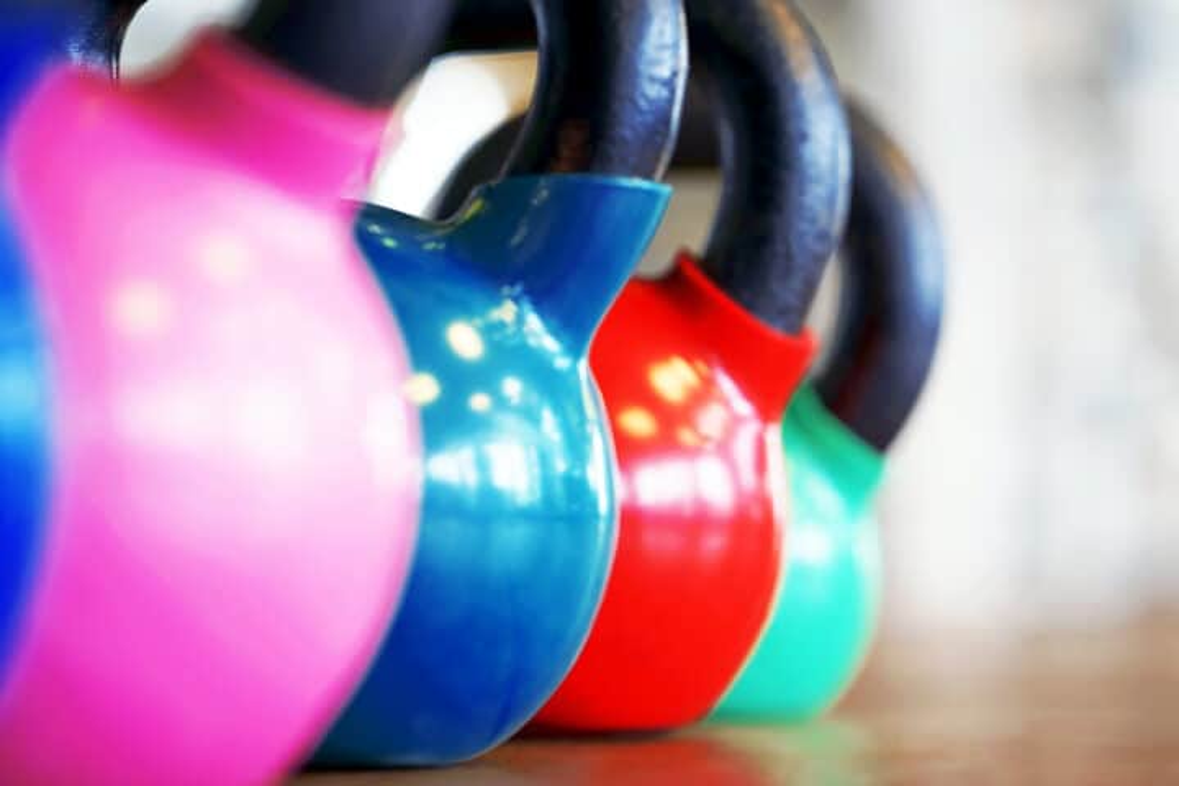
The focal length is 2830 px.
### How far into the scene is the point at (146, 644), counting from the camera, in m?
It's roughly 0.617 meters from the lens.

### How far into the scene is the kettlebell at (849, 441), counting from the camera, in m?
It's roughly 0.985 meters from the lens.

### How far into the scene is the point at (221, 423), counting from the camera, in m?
It's roughly 0.620 meters from the lens.

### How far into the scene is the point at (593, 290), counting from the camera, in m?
It's roughly 0.788 meters from the lens.

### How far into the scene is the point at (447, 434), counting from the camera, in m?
It's roughly 0.743 meters from the lens.

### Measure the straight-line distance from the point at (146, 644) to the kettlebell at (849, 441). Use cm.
About 41.4 centimeters, straight-line.

